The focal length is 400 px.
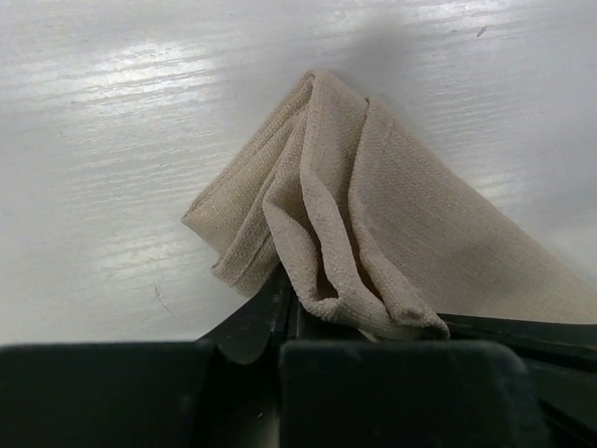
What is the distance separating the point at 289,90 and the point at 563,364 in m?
0.11

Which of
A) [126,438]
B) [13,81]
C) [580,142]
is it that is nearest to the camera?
[126,438]

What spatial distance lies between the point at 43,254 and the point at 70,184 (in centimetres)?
3.0

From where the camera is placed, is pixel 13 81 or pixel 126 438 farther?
pixel 13 81

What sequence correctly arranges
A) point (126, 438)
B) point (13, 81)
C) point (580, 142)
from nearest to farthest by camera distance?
point (126, 438) → point (13, 81) → point (580, 142)

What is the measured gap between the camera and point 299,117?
0.450ft

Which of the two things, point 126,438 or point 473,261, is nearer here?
point 126,438

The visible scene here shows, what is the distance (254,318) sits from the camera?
9.3 cm

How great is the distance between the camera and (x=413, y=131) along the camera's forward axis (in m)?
0.15

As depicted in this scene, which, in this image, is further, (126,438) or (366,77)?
(366,77)

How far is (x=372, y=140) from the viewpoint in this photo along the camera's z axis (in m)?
0.13

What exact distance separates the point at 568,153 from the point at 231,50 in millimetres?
136

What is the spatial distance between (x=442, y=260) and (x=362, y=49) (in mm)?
80

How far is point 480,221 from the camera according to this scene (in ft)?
0.47

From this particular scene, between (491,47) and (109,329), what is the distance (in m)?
0.18

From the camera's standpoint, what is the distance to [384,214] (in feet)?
0.44

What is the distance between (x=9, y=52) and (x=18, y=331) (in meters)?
0.10

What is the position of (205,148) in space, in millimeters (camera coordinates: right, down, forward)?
(-33, -27, 142)

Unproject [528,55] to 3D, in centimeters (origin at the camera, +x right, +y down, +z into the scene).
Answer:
(8.4, -6.2, 14.2)

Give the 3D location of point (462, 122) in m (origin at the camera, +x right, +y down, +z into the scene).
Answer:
(0.062, -0.038, 0.147)

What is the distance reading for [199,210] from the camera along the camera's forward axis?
144 mm

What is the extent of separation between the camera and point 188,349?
0.04 meters

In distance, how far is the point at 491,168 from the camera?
153 millimetres
